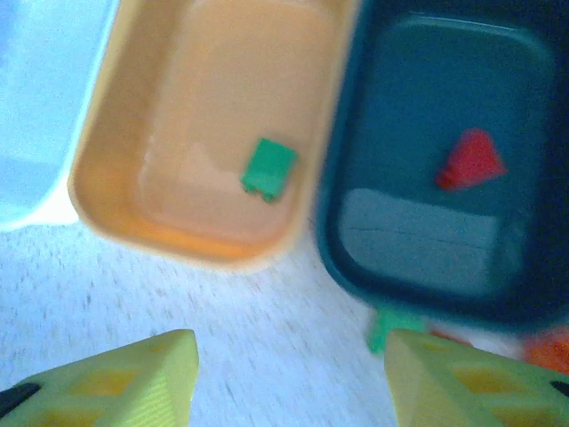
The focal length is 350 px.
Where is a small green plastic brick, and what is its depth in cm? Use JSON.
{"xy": [268, 168], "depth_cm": 26.2}
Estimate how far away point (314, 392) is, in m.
0.258
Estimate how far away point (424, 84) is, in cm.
27.2
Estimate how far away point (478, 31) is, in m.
0.271
